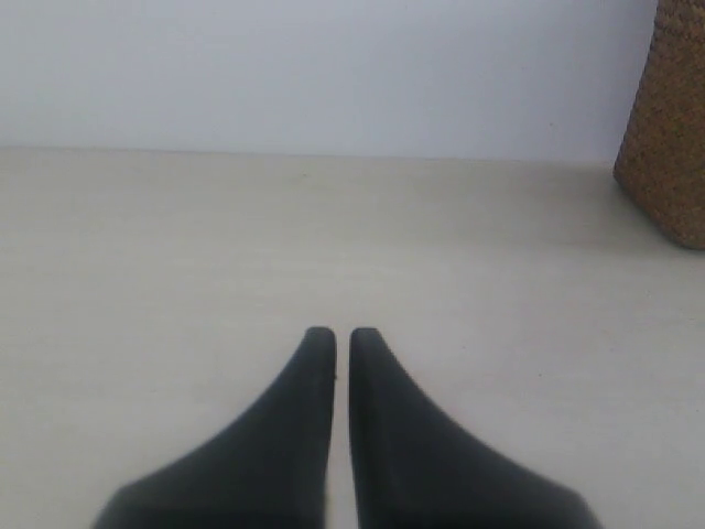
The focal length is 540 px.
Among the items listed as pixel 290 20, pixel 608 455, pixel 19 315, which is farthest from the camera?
pixel 290 20

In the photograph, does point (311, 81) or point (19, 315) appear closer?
point (19, 315)

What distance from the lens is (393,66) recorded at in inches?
24.85

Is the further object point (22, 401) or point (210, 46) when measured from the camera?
point (210, 46)

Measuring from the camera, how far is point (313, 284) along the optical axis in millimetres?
458

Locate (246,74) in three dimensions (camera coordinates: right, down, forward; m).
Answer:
(-0.123, -0.195, 0.642)

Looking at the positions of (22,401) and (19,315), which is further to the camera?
(19,315)

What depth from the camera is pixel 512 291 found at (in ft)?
1.48

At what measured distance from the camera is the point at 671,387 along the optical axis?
367 mm

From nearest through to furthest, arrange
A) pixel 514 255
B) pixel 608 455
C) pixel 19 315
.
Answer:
pixel 608 455
pixel 19 315
pixel 514 255

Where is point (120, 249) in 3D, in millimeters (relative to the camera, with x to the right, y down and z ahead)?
(-211, 9, 501)

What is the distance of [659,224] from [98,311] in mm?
516

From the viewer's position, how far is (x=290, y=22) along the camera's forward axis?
1.996ft

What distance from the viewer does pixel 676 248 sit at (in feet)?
1.69

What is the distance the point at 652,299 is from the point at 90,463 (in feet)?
1.40

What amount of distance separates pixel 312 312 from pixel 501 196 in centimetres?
28.4

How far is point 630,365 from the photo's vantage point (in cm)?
38.3

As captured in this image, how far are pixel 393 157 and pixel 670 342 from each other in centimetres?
38.5

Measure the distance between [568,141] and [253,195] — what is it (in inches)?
15.42

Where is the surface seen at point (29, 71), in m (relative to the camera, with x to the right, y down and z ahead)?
(-0.382, -0.201, 0.653)

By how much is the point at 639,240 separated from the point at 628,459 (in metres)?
0.27

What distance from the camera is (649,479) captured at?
1.007 ft

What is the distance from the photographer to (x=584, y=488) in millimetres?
302
